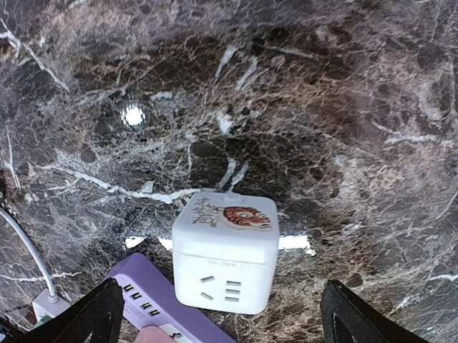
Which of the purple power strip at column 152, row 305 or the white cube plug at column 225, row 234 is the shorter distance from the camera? The white cube plug.
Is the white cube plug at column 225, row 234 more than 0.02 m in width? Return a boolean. True
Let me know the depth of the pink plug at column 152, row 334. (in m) 0.176 m.
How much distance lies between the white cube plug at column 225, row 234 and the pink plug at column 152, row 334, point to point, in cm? 14.0 cm.
